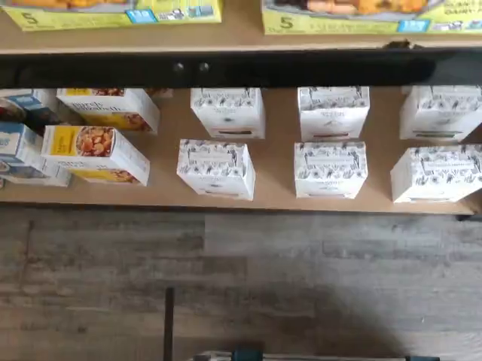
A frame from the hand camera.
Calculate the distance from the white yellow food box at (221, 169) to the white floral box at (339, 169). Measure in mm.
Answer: 204 mm
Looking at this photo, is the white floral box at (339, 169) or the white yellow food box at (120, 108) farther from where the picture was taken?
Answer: The white yellow food box
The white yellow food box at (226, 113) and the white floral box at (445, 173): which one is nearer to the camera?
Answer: The white floral box
